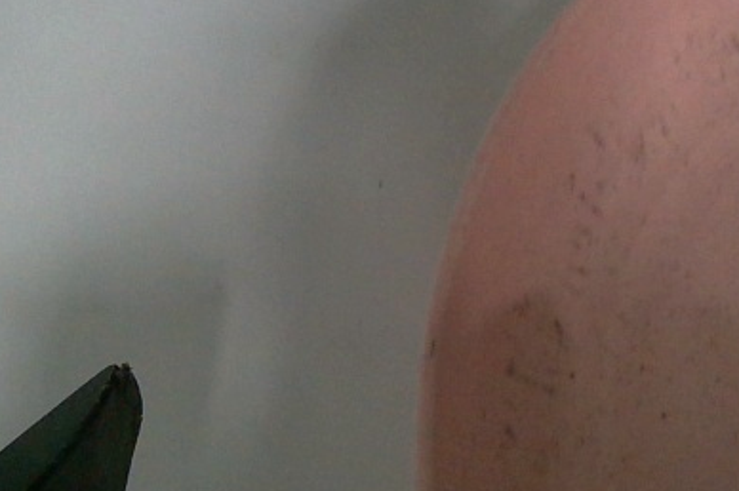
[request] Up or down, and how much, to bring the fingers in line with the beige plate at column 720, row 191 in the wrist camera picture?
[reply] Up: 0.004 m
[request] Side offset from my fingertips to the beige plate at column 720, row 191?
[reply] Right: 0.056 m
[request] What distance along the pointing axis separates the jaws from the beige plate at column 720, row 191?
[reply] 0.044 m
